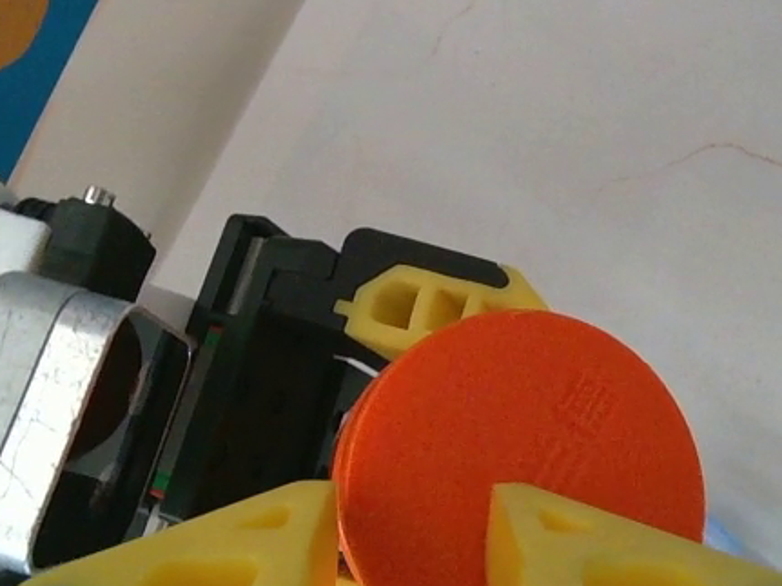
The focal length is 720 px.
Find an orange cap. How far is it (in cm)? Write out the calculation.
Location: (527, 396)
Endpoints: (361, 585), (652, 372)
Apparent size = sqrt((652 - 361)^2 + (585 - 372)^2) = 361 px
Real size: about 4.8 cm
Distance from the camera = focal length * real size / apparent size = 720 * 4.8 / 361 = 9.6 cm
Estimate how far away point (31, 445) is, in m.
0.099
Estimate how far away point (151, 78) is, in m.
0.650
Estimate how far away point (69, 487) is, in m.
0.105
